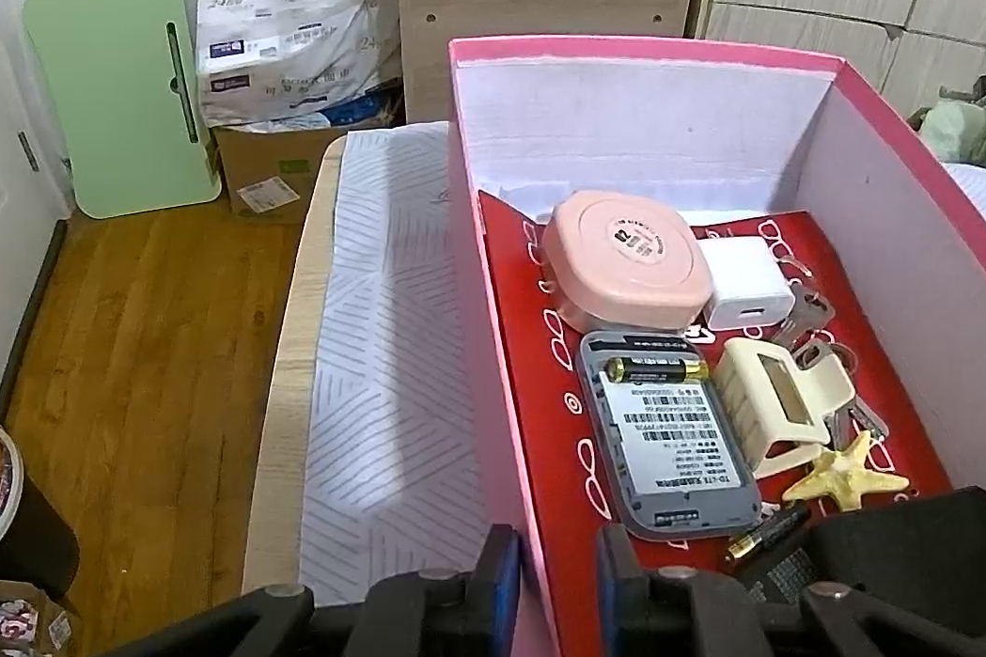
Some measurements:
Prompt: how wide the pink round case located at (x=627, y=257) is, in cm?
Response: It's about 7.9 centimetres across.

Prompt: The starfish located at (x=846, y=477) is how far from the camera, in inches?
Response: 10.8 inches, roughly.

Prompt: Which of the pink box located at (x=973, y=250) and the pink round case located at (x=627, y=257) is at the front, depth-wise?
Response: The pink box is closer.

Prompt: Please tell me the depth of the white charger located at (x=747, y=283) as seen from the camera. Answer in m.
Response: It's roughly 0.334 metres from the lens.

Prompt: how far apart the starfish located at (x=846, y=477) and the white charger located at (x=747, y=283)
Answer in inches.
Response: That's roughly 4.3 inches.

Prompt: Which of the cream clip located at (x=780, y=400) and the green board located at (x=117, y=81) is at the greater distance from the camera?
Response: The more distant is the green board.

